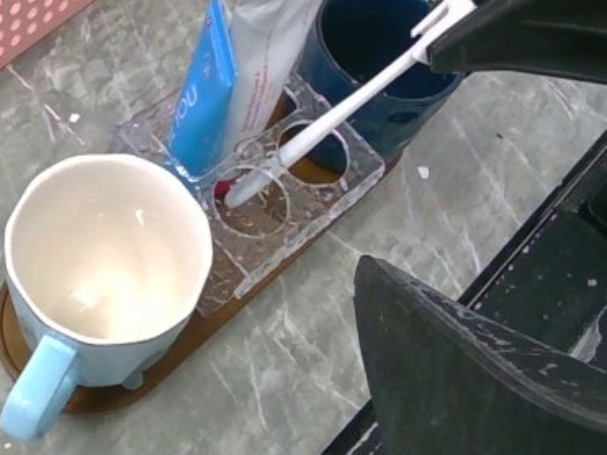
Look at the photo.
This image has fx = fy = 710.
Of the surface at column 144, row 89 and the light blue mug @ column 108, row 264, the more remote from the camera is the surface at column 144, row 89.
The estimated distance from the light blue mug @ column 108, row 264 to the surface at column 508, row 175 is thirteen inches.
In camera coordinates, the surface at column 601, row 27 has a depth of ten inches.
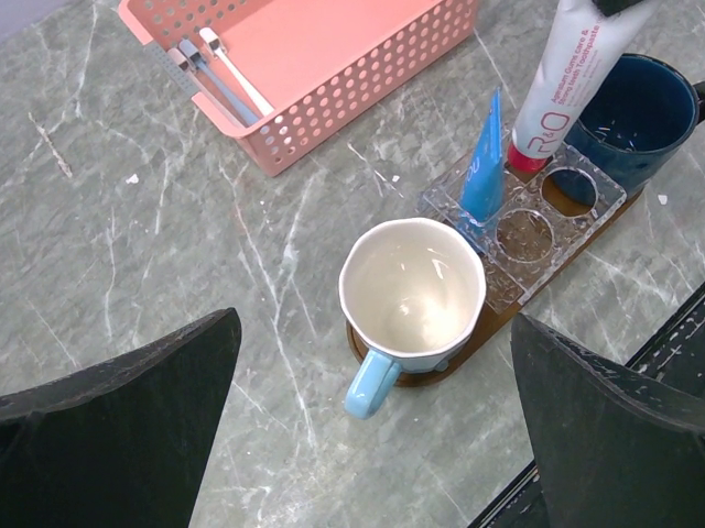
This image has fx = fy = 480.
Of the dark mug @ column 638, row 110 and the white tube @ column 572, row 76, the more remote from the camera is the dark mug.
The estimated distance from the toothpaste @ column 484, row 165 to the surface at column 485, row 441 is eight inches.
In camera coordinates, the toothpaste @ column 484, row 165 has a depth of eleven inches.
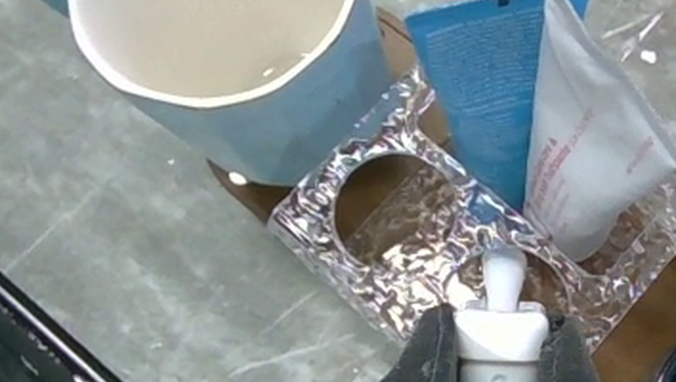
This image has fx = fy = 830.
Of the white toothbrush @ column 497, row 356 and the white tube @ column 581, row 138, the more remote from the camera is the white tube.
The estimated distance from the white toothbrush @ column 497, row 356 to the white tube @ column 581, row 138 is four inches.
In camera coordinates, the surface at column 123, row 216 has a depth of fifteen inches.
